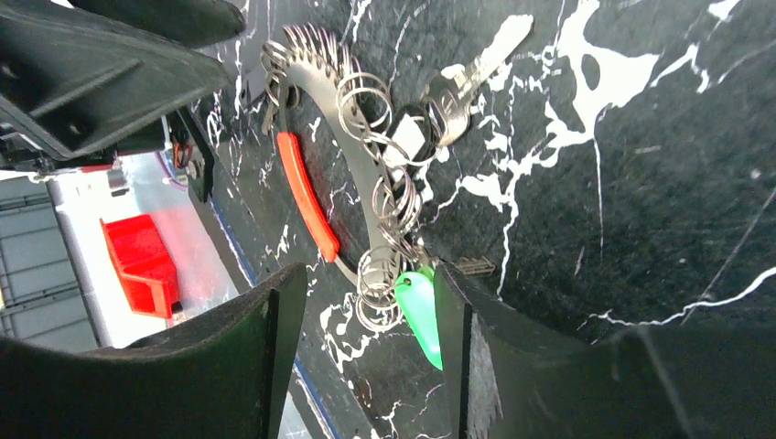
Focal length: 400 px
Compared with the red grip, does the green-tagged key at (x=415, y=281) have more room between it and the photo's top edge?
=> yes
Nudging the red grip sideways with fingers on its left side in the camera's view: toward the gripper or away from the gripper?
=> toward the gripper
